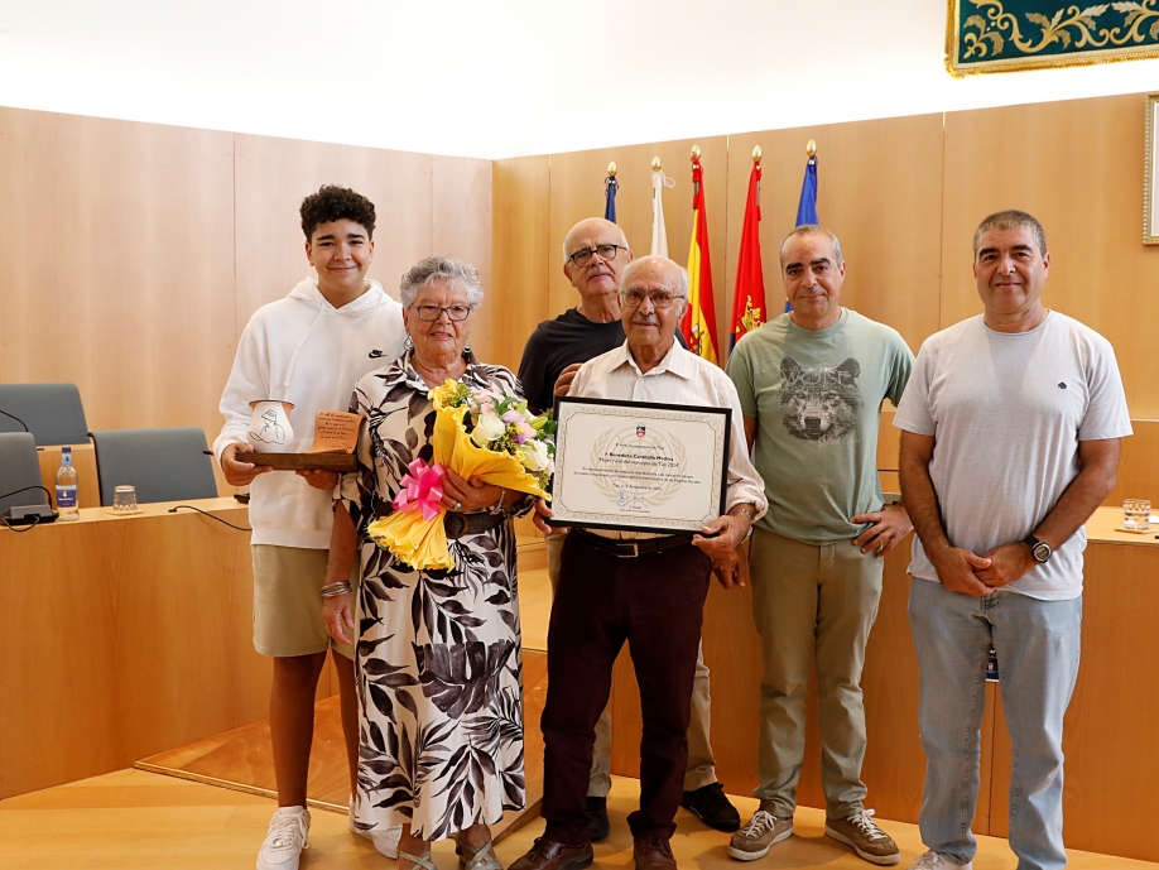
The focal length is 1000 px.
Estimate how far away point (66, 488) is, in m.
3.338
